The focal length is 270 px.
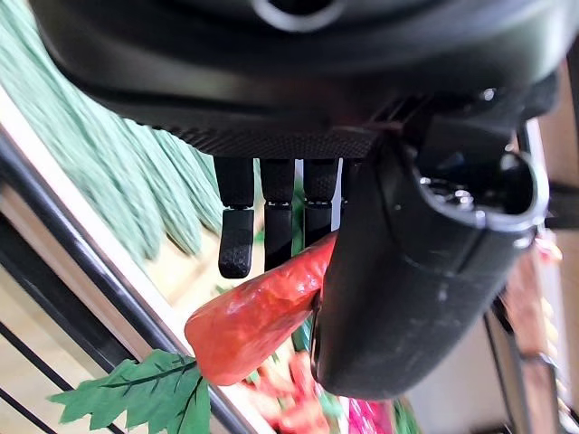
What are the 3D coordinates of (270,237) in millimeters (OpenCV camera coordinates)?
(-18, 5, 157)

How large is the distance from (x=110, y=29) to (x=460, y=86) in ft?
0.177

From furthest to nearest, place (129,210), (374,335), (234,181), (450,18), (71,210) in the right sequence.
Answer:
(129,210) → (71,210) → (234,181) → (374,335) → (450,18)

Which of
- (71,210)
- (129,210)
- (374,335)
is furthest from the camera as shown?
(129,210)

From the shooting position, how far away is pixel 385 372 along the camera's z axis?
75 millimetres

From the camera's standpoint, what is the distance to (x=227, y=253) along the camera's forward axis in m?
0.147

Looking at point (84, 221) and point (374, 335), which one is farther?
point (84, 221)

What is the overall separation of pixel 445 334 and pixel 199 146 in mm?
87

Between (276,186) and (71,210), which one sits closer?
(276,186)

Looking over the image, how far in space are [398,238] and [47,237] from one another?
0.257 metres

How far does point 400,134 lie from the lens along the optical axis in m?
0.056

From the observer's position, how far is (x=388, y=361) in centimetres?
7.2

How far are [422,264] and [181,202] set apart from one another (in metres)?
0.340

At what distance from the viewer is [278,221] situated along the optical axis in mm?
156

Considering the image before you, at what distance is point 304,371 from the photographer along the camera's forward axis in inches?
17.40

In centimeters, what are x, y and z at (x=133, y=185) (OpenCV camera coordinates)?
(-17.3, -4.3, 28.1)

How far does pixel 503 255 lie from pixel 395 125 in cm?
3.2

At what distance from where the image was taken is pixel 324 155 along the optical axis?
0.092 m

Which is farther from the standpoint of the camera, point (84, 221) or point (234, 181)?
point (84, 221)

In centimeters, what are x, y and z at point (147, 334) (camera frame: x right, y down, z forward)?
(-13.7, 9.4, 24.3)

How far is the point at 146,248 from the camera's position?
0.285m

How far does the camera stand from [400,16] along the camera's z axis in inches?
1.52

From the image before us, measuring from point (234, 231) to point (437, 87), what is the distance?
0.122 metres
